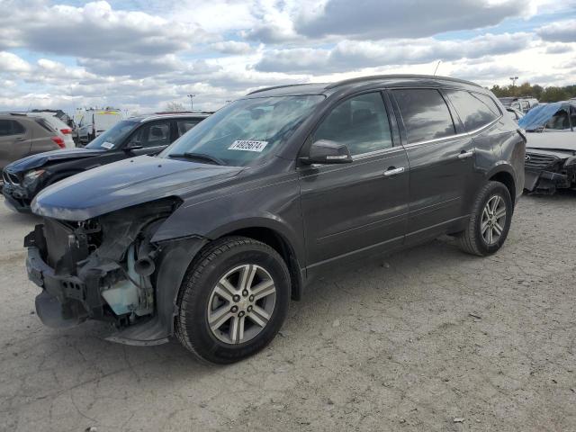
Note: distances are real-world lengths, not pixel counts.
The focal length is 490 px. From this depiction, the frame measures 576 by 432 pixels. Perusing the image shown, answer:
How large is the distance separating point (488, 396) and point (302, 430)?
109 centimetres

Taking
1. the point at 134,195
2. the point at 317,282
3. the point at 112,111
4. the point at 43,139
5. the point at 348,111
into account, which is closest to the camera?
the point at 134,195

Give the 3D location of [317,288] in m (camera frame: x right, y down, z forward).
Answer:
(0.27, 0.67, 4.53)

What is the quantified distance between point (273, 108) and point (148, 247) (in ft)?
5.44

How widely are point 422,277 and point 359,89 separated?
1903mm

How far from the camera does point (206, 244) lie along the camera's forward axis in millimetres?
3125

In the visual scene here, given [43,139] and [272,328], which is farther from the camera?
[43,139]

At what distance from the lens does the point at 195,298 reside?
298cm

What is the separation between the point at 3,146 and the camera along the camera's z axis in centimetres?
1060

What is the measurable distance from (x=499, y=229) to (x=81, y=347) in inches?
164

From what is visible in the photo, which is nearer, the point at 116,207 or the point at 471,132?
the point at 116,207

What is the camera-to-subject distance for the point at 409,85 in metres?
4.45

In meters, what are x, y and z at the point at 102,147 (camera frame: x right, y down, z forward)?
(-3.01, -1.11, 7.96)

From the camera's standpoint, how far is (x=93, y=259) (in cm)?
306

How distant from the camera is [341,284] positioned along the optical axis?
4.62m

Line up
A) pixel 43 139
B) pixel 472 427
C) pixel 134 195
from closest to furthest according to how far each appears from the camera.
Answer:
pixel 472 427 → pixel 134 195 → pixel 43 139

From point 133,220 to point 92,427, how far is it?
123cm

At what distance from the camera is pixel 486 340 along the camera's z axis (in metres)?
3.45

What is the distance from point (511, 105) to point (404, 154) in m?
21.7

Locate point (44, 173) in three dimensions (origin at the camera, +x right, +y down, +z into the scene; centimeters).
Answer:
(-367, -64, 741)

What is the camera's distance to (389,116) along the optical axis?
4176 millimetres

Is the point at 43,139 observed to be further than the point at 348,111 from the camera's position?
Yes

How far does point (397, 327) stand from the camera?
12.2ft
